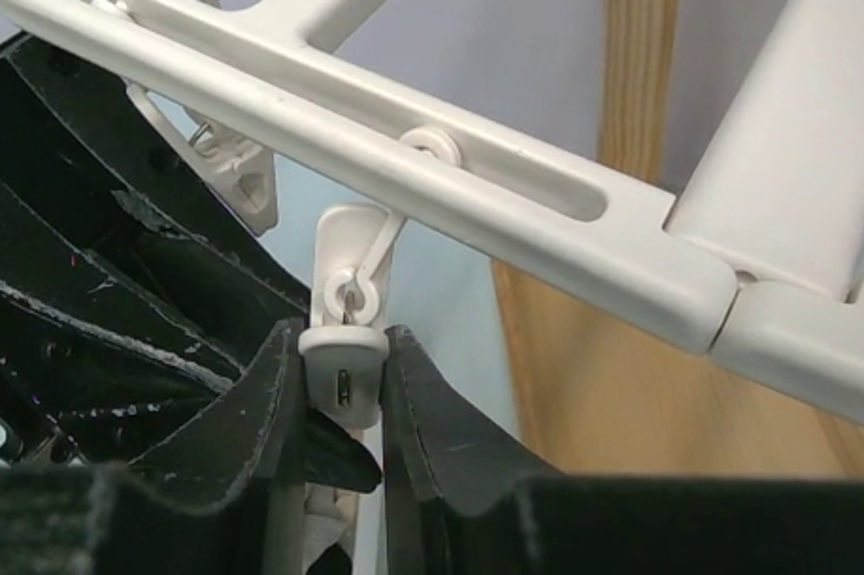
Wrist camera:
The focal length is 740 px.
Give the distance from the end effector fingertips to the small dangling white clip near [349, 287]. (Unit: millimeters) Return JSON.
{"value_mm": 21}
